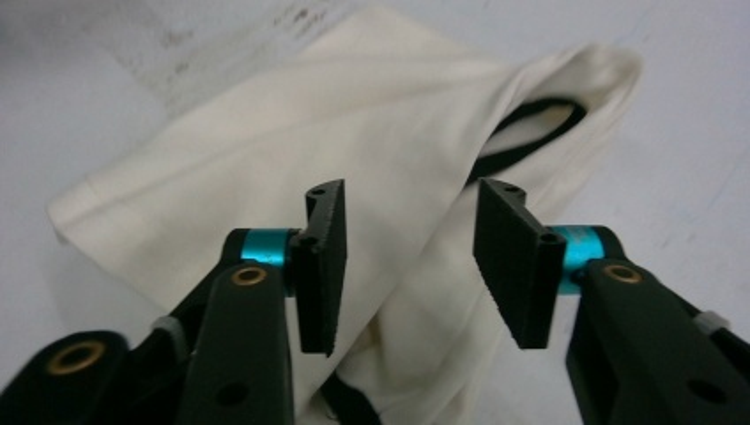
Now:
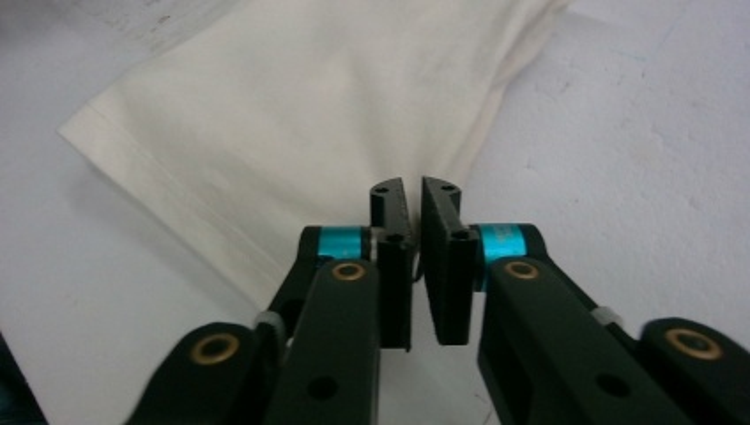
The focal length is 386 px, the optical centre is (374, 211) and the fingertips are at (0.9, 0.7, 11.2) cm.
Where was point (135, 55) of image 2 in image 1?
[147, 108]
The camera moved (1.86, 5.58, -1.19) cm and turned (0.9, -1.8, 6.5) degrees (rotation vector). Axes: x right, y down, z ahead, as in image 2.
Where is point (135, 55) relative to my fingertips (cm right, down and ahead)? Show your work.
In image 1: (147, 108)
Lens distortion: small
Without the rotation = (147, 108) rotated by (-0.9, 1.8, -6.5) degrees = (154, 141)
Shift in y = 141 - 55 = 86 px
Pixels from centre = 141 - 211 = -70 px
Depth = (focal length * move down - pixels from centre * move ahead) / shift = (386 * 5.58 - (-70) * (-1.19)) / 86 = (2153.88 - 83.3) / 86 = 2070.58 / 86 = 24.1 cm
Right of the camera ≈ -15.1 cm
Down from the camera ≈ -9.8 cm
From the fingertips = (right, down, depth) - fingertips = (-15.1, -9.8, 24.1) - (0.9, 0.7, 11.2) = (-16.0, -10.5, 12.9) cm
Would closing now pinch that exact spot? no
